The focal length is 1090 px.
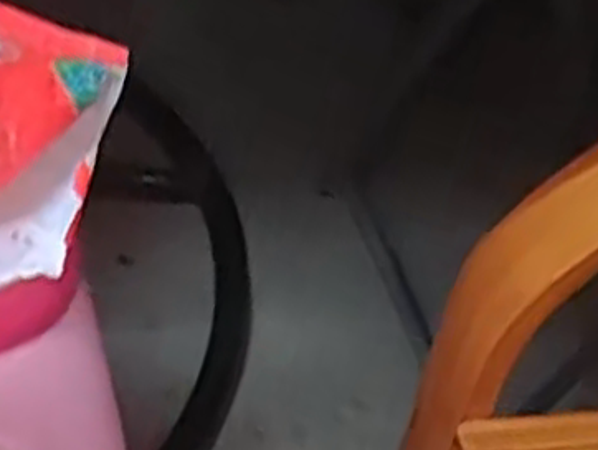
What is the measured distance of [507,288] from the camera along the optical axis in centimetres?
64.3

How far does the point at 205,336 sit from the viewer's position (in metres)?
1.243

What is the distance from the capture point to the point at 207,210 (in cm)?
129.4

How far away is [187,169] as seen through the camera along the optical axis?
1320 millimetres

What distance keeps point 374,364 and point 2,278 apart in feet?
2.516

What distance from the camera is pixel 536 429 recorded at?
2.181 feet

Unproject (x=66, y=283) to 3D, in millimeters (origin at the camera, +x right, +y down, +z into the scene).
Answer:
(-125, 32, 577)

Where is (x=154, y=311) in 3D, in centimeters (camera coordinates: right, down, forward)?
(-16.5, 9.9, 123.0)

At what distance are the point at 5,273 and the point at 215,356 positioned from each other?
0.696 m

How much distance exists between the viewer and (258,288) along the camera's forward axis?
1277 millimetres

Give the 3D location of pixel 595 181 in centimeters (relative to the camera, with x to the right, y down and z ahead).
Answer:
(16.3, -2.4, 60.3)

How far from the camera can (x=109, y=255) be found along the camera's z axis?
1.218 m

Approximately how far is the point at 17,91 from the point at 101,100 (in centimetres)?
5.9

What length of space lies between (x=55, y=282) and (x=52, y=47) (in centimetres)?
15.5

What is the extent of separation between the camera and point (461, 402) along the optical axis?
673 millimetres

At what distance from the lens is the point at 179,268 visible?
125.3 centimetres
